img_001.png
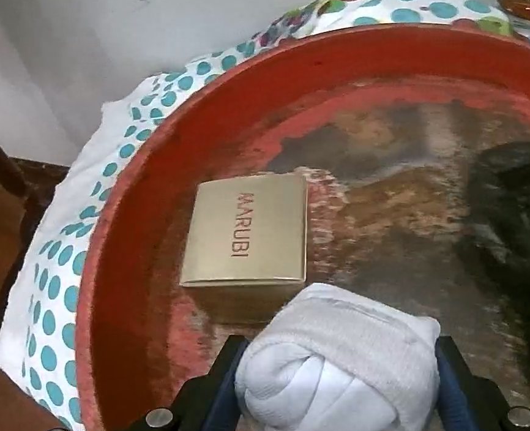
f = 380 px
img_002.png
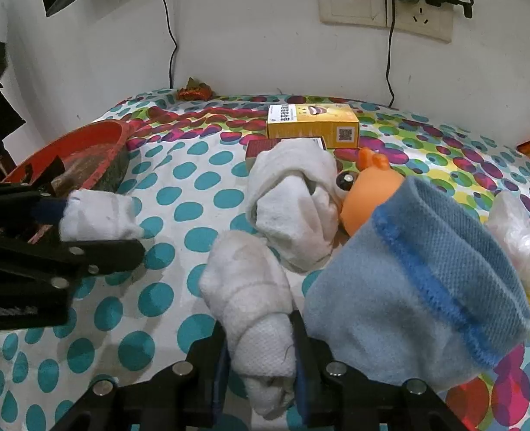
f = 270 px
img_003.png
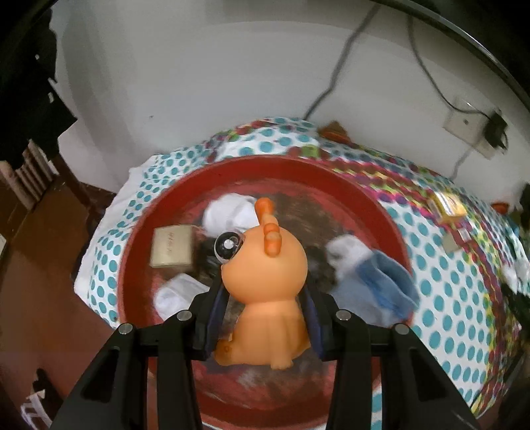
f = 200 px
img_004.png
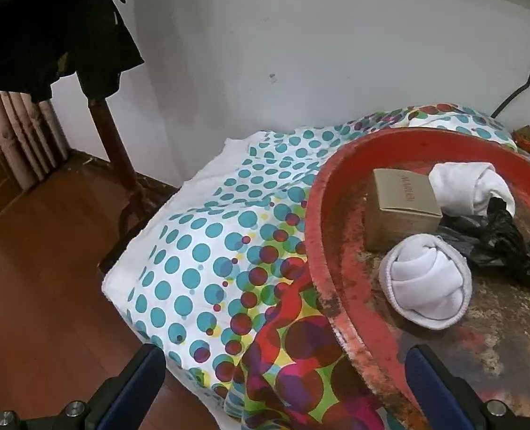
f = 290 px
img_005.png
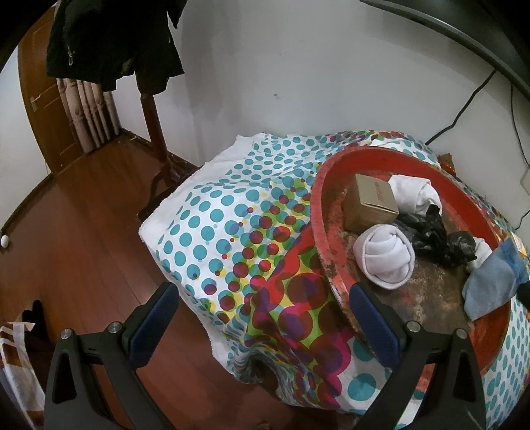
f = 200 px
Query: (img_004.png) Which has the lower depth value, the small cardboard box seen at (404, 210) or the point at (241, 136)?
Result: the small cardboard box seen at (404, 210)
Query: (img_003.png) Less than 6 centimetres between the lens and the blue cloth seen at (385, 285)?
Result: no
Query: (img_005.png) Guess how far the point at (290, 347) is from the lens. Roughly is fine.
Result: 15 centimetres
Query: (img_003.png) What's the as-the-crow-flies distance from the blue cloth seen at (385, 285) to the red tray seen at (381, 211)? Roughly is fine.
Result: 13 centimetres
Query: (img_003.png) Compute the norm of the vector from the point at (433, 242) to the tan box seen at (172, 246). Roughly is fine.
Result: 37 centimetres
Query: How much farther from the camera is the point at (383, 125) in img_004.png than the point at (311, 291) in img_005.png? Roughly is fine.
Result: 28 centimetres
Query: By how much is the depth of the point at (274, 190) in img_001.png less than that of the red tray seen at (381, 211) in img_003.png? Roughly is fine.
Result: 9 centimetres
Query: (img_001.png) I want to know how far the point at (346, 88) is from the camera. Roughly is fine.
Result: 24 centimetres
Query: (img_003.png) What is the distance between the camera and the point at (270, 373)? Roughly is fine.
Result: 16 centimetres
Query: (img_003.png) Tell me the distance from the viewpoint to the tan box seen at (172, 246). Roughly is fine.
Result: 19 centimetres
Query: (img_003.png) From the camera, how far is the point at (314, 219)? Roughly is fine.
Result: 27 centimetres
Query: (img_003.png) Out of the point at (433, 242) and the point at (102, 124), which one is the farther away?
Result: the point at (102, 124)
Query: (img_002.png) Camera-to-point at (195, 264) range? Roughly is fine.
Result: 16 centimetres
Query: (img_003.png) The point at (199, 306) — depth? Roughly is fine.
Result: 8 centimetres
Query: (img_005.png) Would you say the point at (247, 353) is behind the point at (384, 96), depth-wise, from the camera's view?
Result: no
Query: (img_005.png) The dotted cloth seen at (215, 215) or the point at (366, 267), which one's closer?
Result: the point at (366, 267)
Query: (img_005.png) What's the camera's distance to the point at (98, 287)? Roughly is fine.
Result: 73 centimetres
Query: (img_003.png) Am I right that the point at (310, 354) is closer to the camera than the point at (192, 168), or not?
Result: yes
